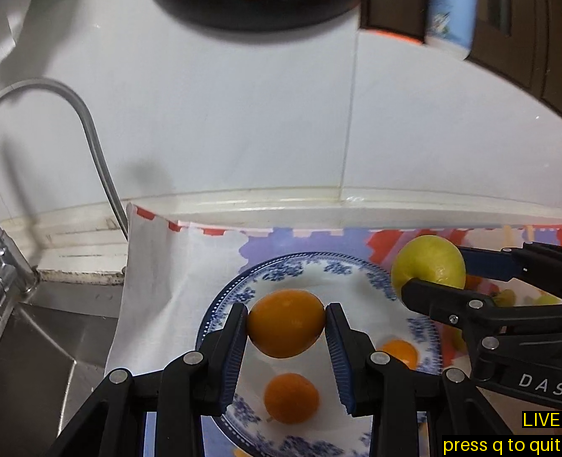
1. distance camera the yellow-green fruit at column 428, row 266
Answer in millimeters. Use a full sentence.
Judging by eye, the yellow-green fruit at column 428, row 266 is 121 millimeters from the camera.
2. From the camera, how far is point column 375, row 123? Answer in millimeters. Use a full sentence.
Judging by eye, point column 375, row 123 is 253 millimeters from the camera.
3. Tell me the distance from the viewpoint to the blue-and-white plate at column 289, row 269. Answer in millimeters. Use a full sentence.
In camera coordinates, the blue-and-white plate at column 289, row 269 has a depth of 270 millimeters.
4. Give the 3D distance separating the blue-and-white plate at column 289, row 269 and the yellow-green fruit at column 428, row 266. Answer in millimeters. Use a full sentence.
Measured in 3D, the distance from the blue-and-white plate at column 289, row 269 to the yellow-green fruit at column 428, row 266 is 167 millimeters.
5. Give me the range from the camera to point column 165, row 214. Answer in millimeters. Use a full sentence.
From the viewpoint of this photo, point column 165, row 214 is 300 millimeters away.
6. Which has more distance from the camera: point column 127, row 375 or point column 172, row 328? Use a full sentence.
Of the pair point column 172, row 328 and point column 127, row 375, the one farther out is point column 172, row 328.
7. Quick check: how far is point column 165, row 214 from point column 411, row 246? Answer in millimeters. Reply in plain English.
Straight-line distance, point column 165, row 214 to point column 411, row 246: 276 millimeters.
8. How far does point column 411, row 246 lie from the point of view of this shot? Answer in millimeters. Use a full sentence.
The distance from the camera to point column 411, row 246 is 135 millimeters.
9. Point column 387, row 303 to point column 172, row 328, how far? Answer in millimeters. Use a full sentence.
Point column 172, row 328 lies at a distance from point column 387, row 303 of about 221 millimeters.
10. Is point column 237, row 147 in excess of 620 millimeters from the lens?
nope
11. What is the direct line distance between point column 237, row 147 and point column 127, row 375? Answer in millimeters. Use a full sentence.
Taking depth into account, point column 237, row 147 and point column 127, row 375 are 245 millimeters apart.
